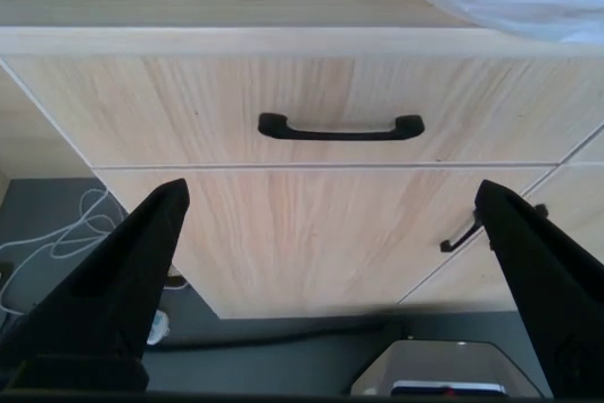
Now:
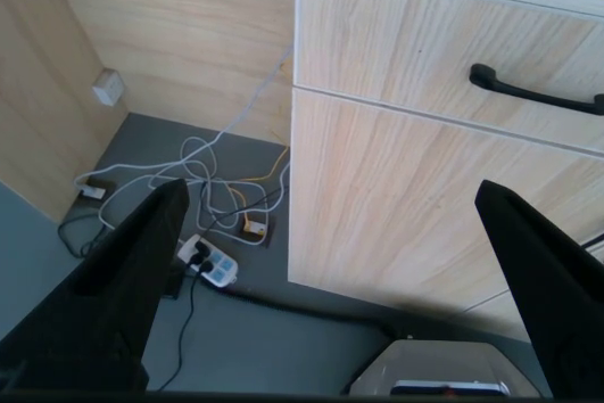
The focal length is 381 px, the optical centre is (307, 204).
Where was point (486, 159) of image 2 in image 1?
[330, 191]
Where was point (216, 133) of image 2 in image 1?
hidden
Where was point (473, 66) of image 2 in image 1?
[260, 116]
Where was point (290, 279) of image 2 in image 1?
[222, 317]
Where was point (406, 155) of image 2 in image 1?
[252, 202]
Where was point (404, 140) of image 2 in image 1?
[240, 190]
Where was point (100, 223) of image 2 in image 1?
[2, 312]
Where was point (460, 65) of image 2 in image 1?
[246, 118]
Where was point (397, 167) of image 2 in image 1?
[251, 213]
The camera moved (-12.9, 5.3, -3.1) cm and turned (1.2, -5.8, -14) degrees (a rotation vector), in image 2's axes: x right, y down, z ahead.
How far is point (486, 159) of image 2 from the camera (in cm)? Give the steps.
Match in image 1: (330, 191)
Lens distortion: small
Without the rotation = (330, 191) rotated by (-1.2, 5.8, 14) degrees = (370, 210)
Parallax in x = 370 - 486 = -116 px
Pixels from centre = 370 - 307 = 63 px
Depth = (focal length × move right - pixels from centre × move ahead) / parallax = (381 × (-12.9) - 63 × (-3.1)) / (-116) = (-4914.9 - (-195.3)) / (-116) = -4719.6 / (-116) = 40.7 cm
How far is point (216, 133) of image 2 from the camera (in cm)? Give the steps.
Match in image 1: hidden, so can't triangulate
Estimated depth ≈ 116.1 cm
